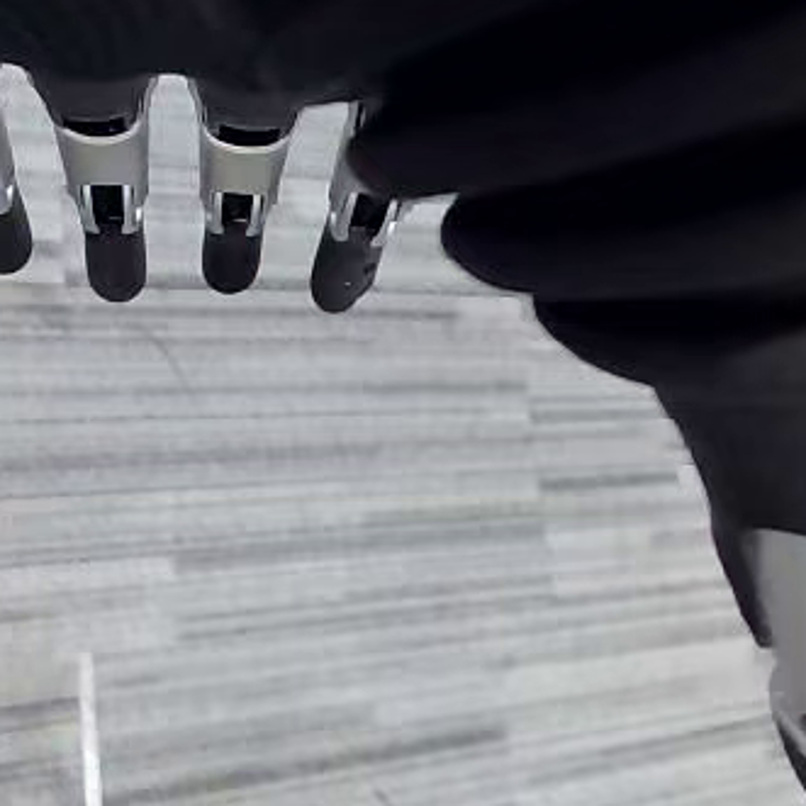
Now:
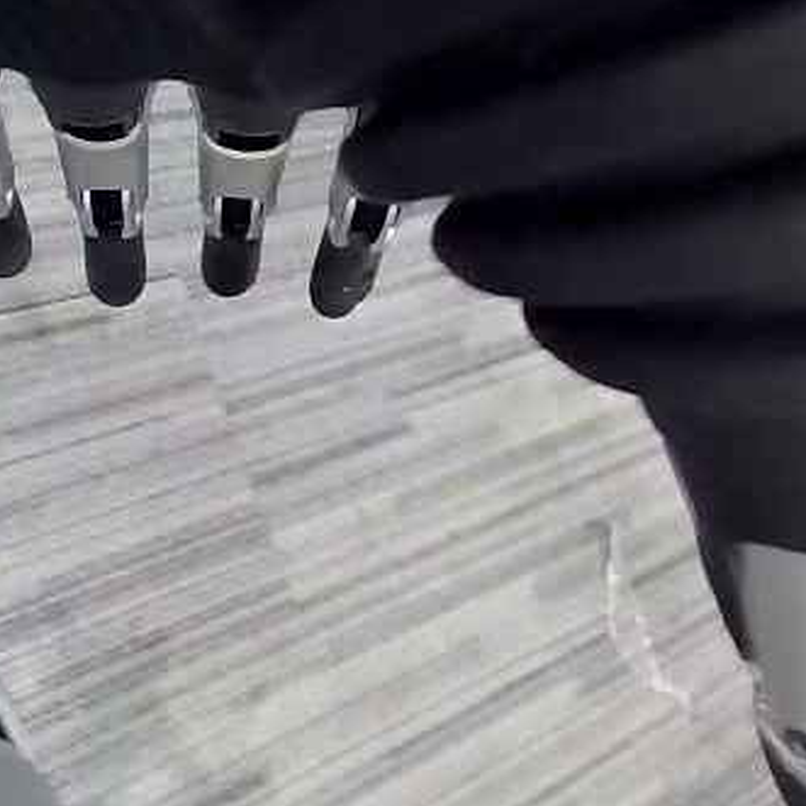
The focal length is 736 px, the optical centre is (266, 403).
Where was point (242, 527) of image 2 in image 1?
[522, 520]
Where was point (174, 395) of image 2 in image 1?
[493, 394]
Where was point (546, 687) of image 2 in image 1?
[741, 743]
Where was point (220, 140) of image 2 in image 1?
on the gripper
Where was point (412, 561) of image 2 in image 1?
[651, 593]
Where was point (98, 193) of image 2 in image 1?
on the gripper
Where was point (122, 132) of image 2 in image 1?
on the gripper
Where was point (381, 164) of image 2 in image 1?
on the gripper
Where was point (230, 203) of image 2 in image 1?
on the gripper
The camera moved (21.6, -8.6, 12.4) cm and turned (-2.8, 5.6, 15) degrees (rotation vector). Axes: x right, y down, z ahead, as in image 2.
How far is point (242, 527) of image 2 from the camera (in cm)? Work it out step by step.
Same point in image 1: (522, 520)
Lens distortion: small
Corrected for the turn = (522, 520) rotated by (2.8, -5.6, -15) degrees = (460, 422)
Shift in x = 460 - 242 = 218 px
Pixels from centre = 460 - 266 = 194 px
Depth = (focal length * move right - pixels from centre * move ahead) / shift = (736 * 21.6 - 194 * 12.4) / 218 = (15897.6 - 2405.6) / 218 = 13492 / 218 = 61.9 cm
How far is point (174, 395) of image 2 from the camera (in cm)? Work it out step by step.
Same point in image 1: (493, 394)
Lens distortion: small
Corrected for the turn = (493, 394) rotated by (2.8, -5.6, -15) degrees = (403, 311)
Shift in x = 403 - 174 = 229 px
Pixels from centre = 403 - 266 = 137 px
Depth = (focal length * move right - pixels from centre * move ahead) / shift = (736 * 21.6 - 137 * 12.4) / 229 = (15897.6 - 1698.8) / 229 = 14198.8 / 229 = 62.0 cm
